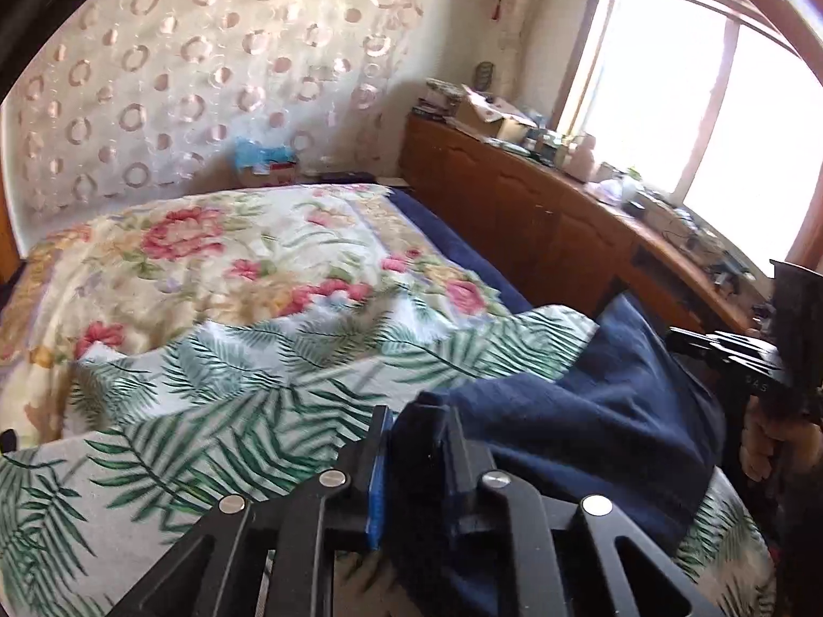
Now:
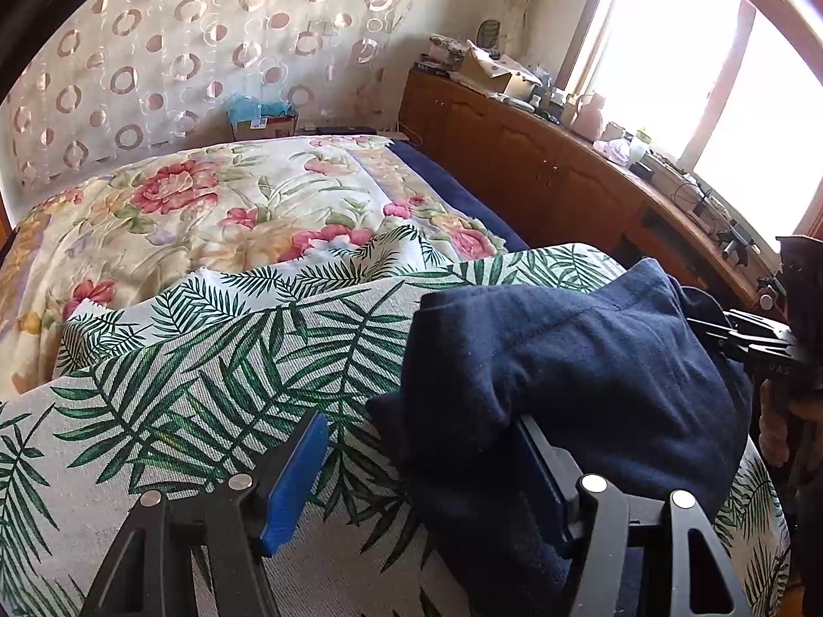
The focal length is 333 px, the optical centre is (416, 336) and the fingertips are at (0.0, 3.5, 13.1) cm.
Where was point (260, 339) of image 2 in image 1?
[264, 414]
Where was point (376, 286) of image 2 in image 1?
[360, 367]
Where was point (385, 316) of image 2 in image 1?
[367, 395]
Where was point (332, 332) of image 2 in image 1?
[323, 409]
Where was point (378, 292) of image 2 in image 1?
[362, 373]
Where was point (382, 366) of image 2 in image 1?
[362, 437]
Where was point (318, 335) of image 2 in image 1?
[312, 412]
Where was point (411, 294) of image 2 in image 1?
[389, 374]
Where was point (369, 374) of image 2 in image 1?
[352, 444]
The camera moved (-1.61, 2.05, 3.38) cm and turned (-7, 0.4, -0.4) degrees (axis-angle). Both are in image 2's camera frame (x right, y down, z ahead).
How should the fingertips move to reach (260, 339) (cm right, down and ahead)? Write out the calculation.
Same point in image 1: (264, 414)
Lens distortion: too large to triangulate
Depth by eye: about 13.9 cm
Right of the camera: about -7.1 cm
Down from the camera: about 0.1 cm
From the fingertips = (right, down, depth) - fingertips = (-7.1, 0.1, 13.9) - (0.0, 3.5, 13.1) = (-7.1, -3.4, 0.8) cm
Would the fingertips close on that exact spot? no
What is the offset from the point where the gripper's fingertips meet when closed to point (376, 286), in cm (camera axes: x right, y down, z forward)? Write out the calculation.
Same point in image 1: (360, 367)
Lens distortion: small
Without the rotation = (360, 367) rotated by (7, -0.4, 0.4) degrees = (358, 326)
Parallax in y = 326 - 286 = 40 px
Pixels from centre = 326 - 336 = -10 px
Depth = (focal length * move down - pixels from centre * move ahead) / parallax = (333 * 2.05 - (-10) * 3.38) / 40 = (682.65 - (-33.8)) / 40 = 716.45 / 40 = 17.9 cm
Right of the camera = (x - centre x) * depth / focal length = (376 - 416) * 17.9 / 333 = -2.2 cm
Down from the camera = (y - centre y) * depth / focal length = (286 - 336) * 17.9 / 333 = -2.7 cm
From the fingertips = (right, down, depth) - fingertips = (-2.2, -2.7, 17.9) - (0.0, 3.5, 13.1) = (-2.2, -6.2, 4.8) cm
Would the fingertips close on that exact spot? no
